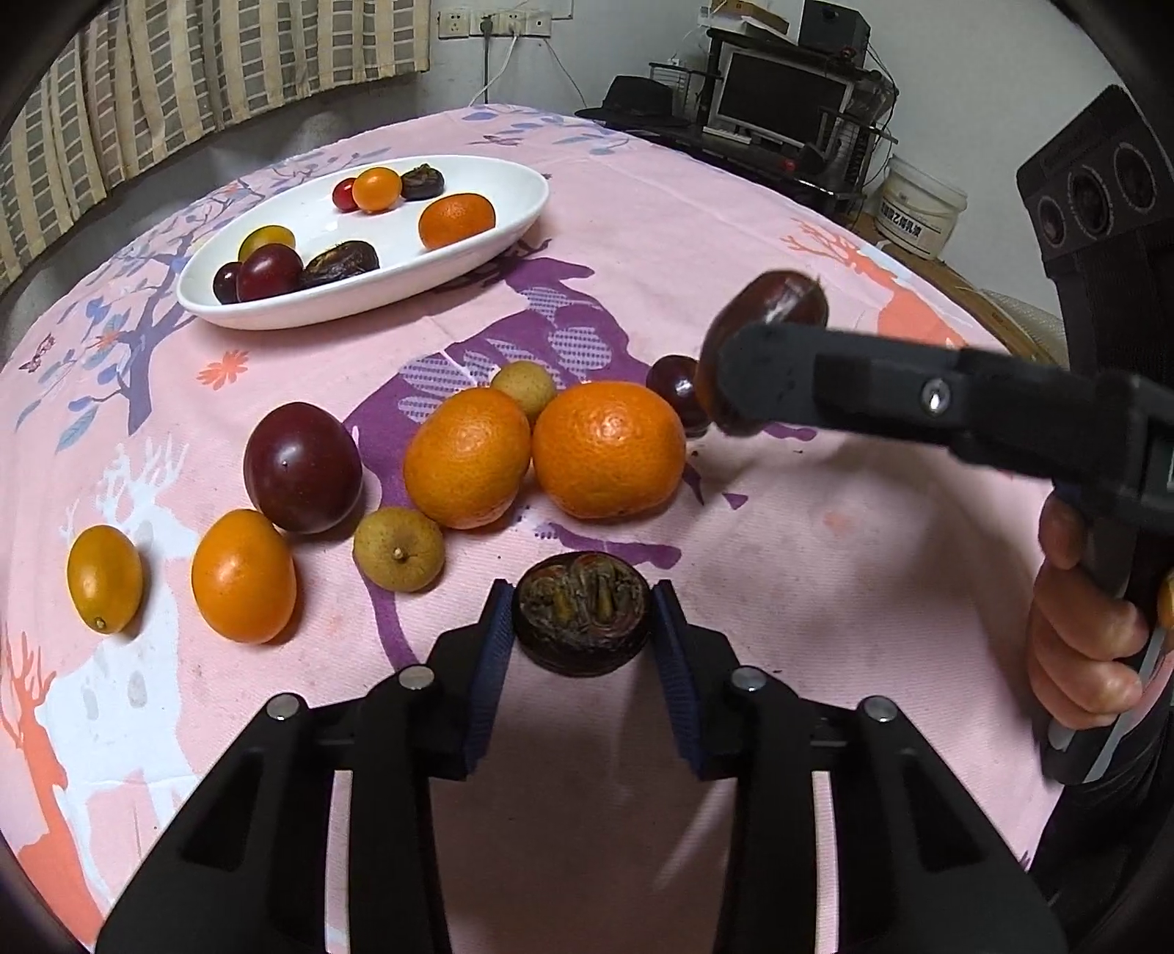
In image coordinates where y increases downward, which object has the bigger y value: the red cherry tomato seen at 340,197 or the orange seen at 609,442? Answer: The orange
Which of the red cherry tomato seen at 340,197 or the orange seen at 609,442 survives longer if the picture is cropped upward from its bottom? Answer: The red cherry tomato
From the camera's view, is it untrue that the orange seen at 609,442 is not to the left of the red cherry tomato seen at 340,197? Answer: No
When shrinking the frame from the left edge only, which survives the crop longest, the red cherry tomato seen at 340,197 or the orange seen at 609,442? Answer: The orange
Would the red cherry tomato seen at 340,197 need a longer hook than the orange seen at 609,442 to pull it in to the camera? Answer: Yes
